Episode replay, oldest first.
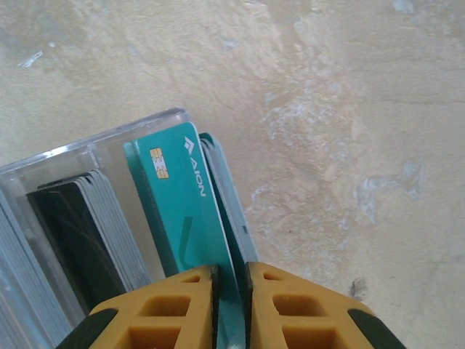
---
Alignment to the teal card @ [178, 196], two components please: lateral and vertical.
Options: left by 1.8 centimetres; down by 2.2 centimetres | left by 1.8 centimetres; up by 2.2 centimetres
left by 1.8 centimetres; up by 2.2 centimetres
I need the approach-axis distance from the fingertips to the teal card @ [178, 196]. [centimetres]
1.3 centimetres.
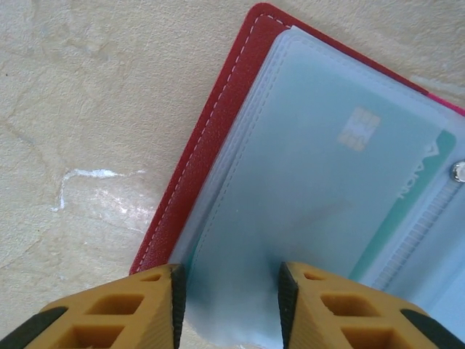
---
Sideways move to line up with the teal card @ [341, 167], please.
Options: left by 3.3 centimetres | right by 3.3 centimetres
right by 3.3 centimetres
